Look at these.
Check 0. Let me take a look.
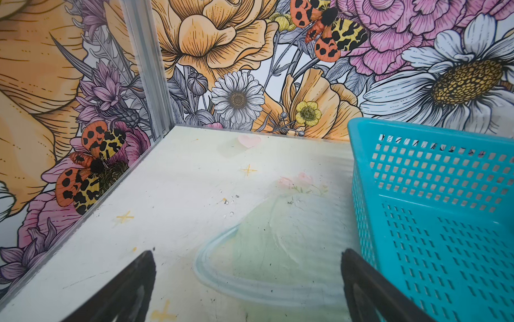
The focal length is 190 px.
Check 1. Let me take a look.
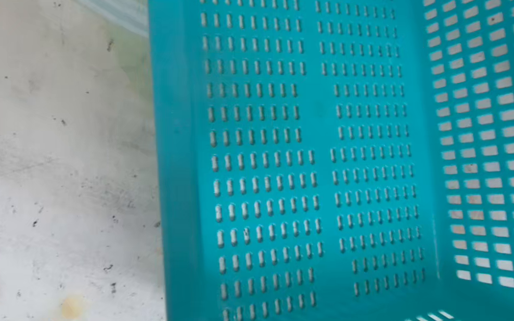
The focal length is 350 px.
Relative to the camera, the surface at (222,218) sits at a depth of 22.4 cm.
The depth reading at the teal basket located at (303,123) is 25.2 cm.
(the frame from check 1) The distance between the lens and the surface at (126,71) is 21.0 cm.
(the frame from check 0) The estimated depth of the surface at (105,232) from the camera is 23.5 cm.
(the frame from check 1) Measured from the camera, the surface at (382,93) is 28.8 cm away.
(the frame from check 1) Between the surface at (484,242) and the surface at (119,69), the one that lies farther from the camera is the surface at (484,242).
